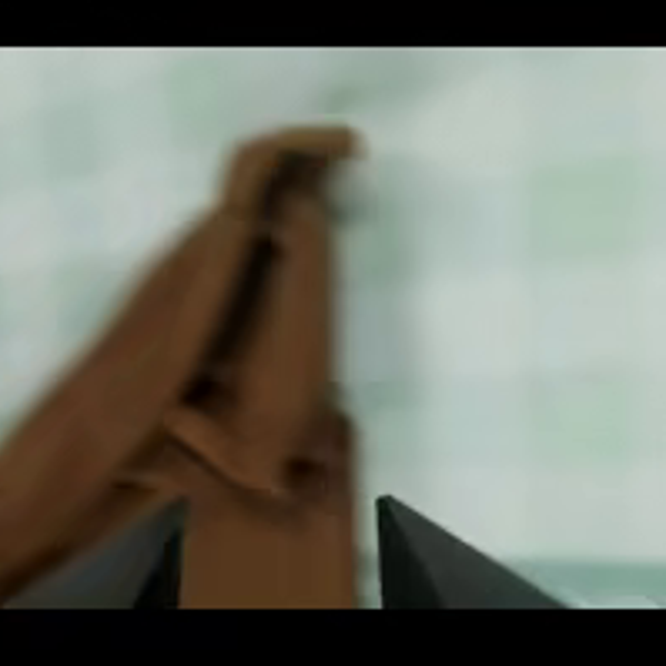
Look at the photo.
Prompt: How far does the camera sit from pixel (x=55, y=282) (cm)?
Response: 40.0

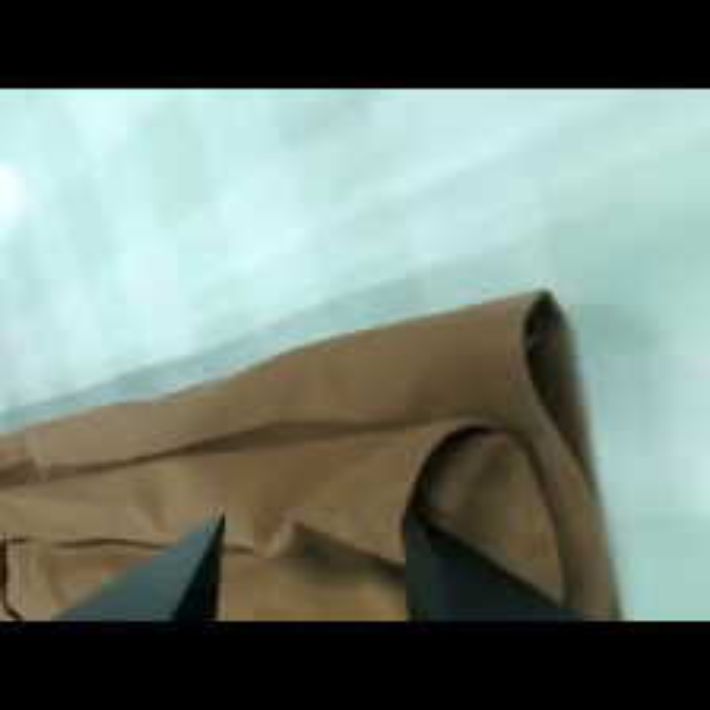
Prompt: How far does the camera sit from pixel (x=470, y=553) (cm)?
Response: 16.7

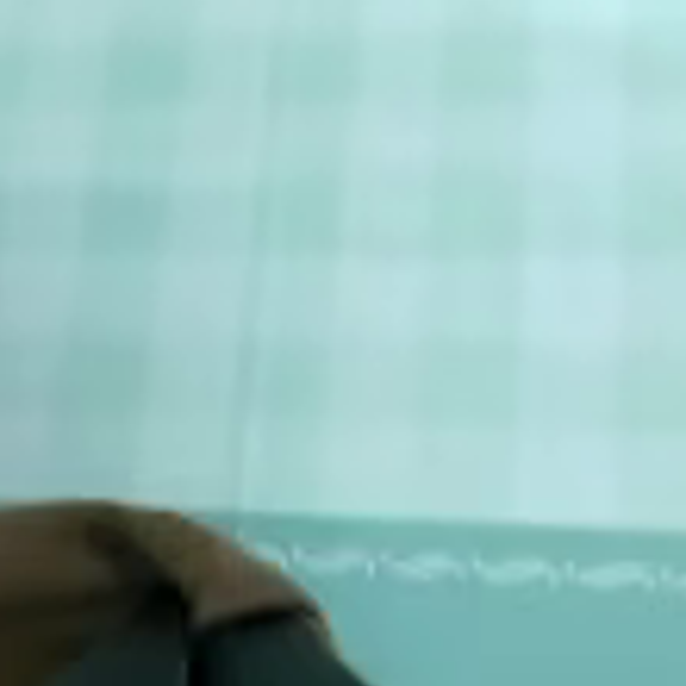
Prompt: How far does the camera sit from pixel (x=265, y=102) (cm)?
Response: 66.7

